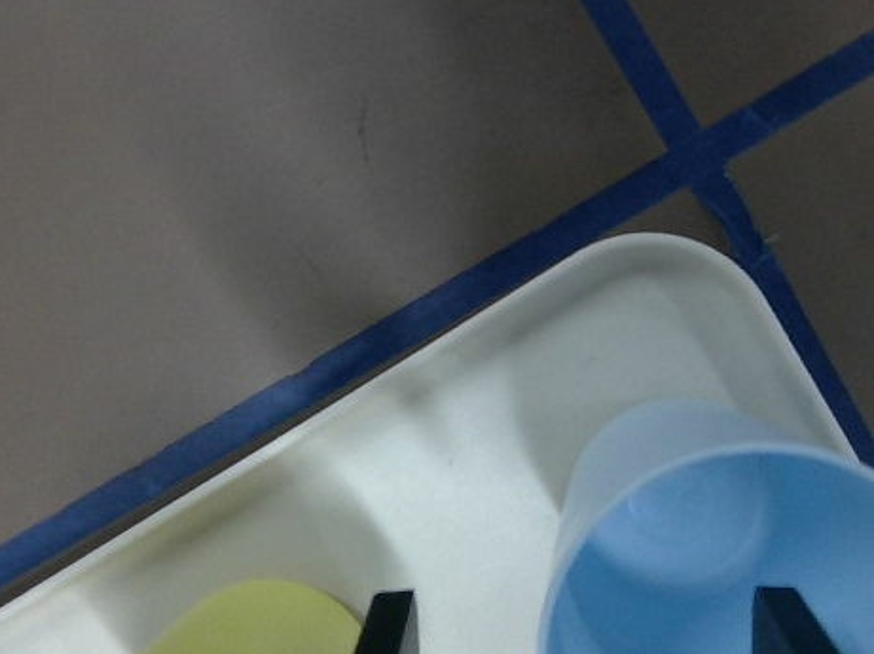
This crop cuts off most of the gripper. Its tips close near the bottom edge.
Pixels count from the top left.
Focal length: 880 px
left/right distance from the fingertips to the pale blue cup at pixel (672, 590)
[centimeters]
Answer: Right 2.7 centimeters
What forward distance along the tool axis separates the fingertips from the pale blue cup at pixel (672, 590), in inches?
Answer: 2.5 inches
